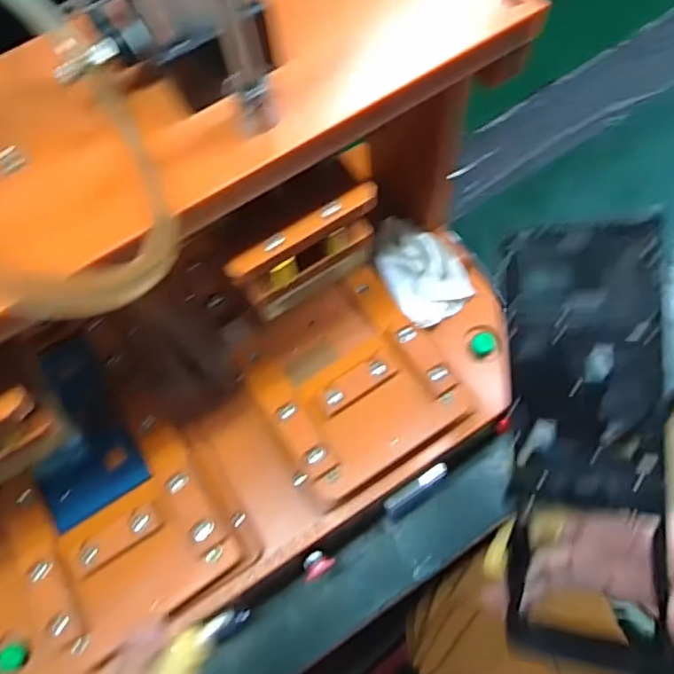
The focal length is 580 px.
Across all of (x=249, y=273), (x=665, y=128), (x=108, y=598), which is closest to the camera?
(x=249, y=273)

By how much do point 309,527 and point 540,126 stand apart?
52.2 cm

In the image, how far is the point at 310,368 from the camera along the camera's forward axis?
0.403m

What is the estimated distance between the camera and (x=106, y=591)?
1.167 ft

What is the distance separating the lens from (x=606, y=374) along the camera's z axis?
0.933 feet

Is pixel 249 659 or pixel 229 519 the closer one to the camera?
pixel 229 519

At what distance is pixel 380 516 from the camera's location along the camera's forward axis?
515mm

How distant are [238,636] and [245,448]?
182mm

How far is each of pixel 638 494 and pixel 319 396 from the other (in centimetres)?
19.4

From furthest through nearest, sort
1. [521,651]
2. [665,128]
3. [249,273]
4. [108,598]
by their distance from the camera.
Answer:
[665,128], [108,598], [521,651], [249,273]

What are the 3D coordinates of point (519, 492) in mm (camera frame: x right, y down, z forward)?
(101, 87, 321)

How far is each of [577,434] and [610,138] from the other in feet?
1.572

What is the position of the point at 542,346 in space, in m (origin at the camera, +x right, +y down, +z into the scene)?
(0.105, 0.005, 0.294)

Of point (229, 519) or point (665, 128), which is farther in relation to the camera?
point (665, 128)

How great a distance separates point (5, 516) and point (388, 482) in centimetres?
25.9

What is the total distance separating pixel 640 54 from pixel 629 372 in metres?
0.588

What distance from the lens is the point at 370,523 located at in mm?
513

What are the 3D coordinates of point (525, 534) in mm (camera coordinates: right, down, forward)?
(106, 111, 326)

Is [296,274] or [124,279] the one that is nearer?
[124,279]

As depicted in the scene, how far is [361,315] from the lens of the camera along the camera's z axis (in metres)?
0.414

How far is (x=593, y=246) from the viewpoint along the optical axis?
27.3cm

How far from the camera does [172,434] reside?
1.293ft

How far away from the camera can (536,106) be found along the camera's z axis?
675 mm
